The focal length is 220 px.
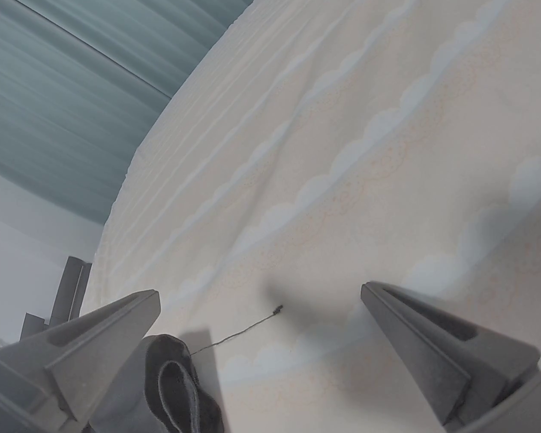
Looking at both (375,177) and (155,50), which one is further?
(155,50)

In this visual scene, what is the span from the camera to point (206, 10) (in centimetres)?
91.5

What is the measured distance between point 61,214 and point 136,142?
125.3cm

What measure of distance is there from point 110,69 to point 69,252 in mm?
1707

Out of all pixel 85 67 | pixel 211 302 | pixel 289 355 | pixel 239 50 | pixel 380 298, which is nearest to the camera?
pixel 380 298

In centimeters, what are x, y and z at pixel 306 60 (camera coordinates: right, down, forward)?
(4.0, -15.7, 19.2)

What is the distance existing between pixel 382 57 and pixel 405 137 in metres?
0.076

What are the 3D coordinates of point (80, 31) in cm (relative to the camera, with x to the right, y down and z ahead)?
(-115.1, -107.7, 76.3)

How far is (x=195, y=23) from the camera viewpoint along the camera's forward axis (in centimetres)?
95.9

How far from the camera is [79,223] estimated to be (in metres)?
1.836

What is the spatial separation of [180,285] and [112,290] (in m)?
0.304

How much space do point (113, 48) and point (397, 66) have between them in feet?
5.269

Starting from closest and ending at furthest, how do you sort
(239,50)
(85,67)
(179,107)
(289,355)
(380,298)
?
(380,298) → (289,355) → (239,50) → (179,107) → (85,67)

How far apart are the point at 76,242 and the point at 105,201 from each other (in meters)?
0.538

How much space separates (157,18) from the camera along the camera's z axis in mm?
878

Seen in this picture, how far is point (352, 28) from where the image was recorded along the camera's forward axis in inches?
6.22

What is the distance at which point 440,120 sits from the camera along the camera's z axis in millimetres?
88

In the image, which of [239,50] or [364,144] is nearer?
[364,144]

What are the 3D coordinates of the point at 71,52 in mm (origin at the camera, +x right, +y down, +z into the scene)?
(-1257, -984, 833)

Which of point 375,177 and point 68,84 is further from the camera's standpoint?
point 68,84

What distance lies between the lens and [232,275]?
6.09 inches

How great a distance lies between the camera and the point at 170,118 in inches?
27.34

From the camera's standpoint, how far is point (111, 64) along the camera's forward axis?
990 millimetres
